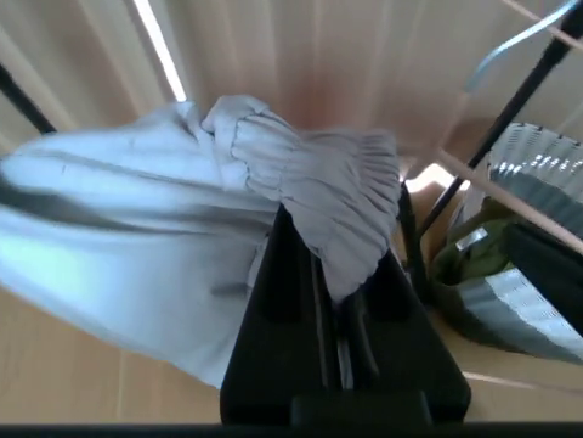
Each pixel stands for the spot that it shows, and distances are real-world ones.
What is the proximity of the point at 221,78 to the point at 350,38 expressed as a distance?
0.904ft

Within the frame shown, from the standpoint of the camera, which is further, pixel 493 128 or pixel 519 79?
pixel 519 79

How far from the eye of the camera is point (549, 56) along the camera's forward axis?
54.2 centimetres

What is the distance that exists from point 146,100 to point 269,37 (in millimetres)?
325

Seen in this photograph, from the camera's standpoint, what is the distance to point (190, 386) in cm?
107.7

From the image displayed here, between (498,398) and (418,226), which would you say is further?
(418,226)

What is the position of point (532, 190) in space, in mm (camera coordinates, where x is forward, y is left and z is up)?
(930, -565, 67)

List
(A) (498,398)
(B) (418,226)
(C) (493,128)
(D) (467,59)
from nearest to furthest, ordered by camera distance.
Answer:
(C) (493,128), (D) (467,59), (A) (498,398), (B) (418,226)

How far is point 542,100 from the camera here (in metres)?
0.963

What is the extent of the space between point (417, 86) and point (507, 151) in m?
0.247

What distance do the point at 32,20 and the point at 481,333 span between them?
1.153 metres

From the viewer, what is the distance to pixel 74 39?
722 mm

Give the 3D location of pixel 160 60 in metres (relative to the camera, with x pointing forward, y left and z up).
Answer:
(0.772, 0.255, 0.310)

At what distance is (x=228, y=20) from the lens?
714mm

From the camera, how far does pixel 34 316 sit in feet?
3.803

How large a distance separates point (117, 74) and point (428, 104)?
2.268 feet

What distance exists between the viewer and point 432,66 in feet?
2.740

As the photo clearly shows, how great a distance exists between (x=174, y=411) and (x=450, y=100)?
1052 millimetres

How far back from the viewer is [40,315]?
3.812ft

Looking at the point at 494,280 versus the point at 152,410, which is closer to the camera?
the point at 494,280

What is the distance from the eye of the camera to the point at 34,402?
1068 millimetres

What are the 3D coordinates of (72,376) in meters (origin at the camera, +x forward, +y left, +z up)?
(1.094, 0.611, -0.438)

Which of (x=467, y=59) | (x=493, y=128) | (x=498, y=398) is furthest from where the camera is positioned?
(x=498, y=398)
